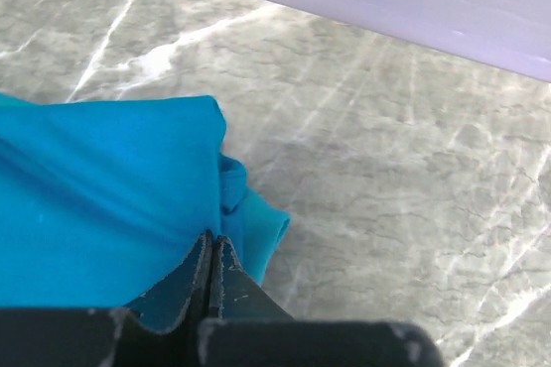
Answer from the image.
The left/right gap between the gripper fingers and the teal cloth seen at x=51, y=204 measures 7.8 centimeters left.
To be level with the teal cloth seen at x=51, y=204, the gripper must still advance 2.9 centimeters.
